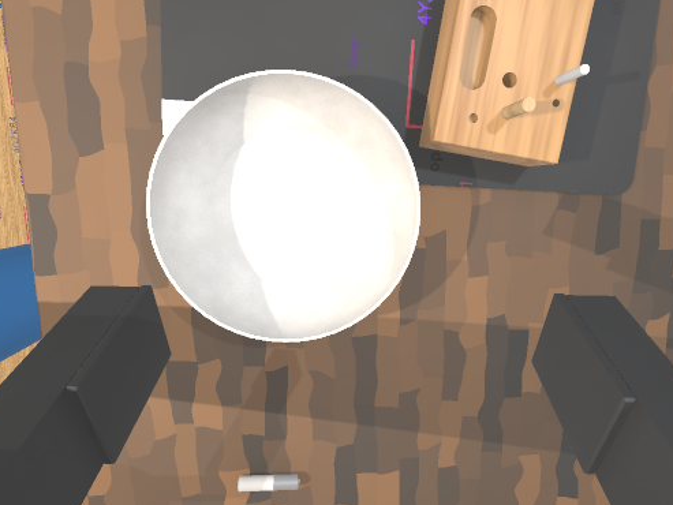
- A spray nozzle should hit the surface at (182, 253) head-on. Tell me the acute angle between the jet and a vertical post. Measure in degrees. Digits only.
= 63
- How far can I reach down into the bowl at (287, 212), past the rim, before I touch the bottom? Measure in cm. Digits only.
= 4.3
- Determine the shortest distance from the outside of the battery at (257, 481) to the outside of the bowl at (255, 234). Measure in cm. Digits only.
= 12.8
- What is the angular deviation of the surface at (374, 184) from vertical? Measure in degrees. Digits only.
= 47
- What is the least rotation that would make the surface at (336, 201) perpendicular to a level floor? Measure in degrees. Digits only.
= 90
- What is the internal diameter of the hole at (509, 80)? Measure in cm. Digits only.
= 0.9
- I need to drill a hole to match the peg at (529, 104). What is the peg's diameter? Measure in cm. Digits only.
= 0.8
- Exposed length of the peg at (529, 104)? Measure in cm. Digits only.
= 2.6
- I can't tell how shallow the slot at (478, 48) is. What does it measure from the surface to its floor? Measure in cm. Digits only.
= 1.0
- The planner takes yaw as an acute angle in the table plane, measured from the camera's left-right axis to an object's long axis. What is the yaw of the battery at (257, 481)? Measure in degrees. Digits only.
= 1
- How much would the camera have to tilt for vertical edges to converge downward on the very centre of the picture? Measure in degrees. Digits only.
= 9
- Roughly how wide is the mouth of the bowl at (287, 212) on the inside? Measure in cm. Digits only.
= 15.3
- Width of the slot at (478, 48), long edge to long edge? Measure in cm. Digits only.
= 1.6
